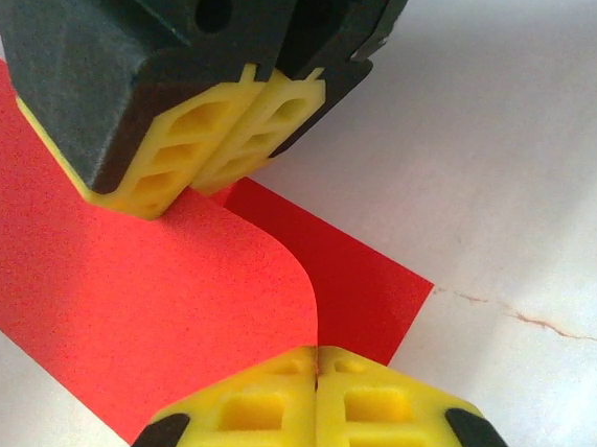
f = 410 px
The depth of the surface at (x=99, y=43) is 5.9 cm.
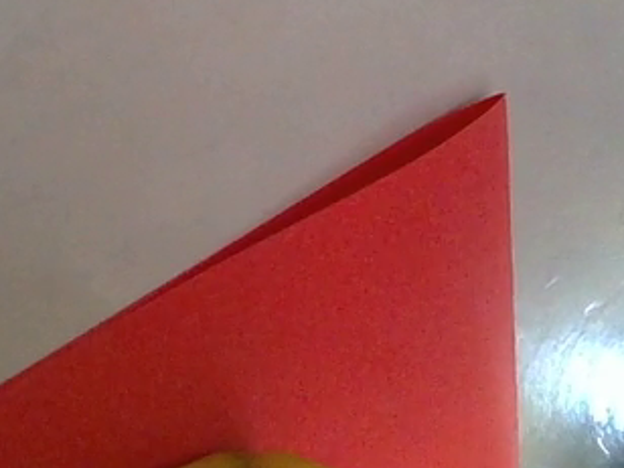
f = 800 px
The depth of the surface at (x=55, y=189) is 6.8 cm.
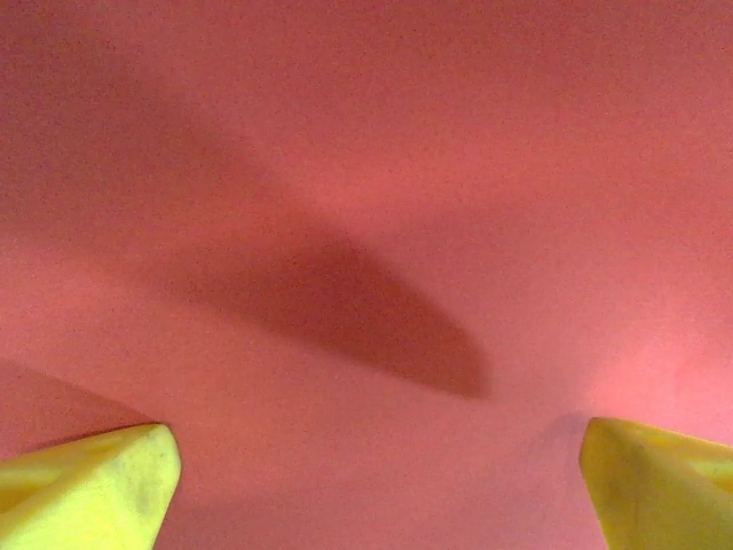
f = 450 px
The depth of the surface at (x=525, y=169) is 7.7 cm.
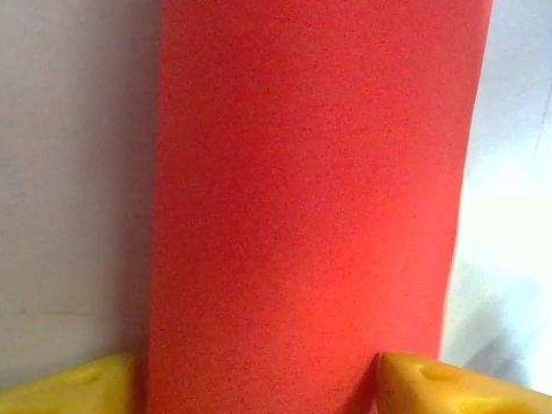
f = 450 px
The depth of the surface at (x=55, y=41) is 7.6 cm.
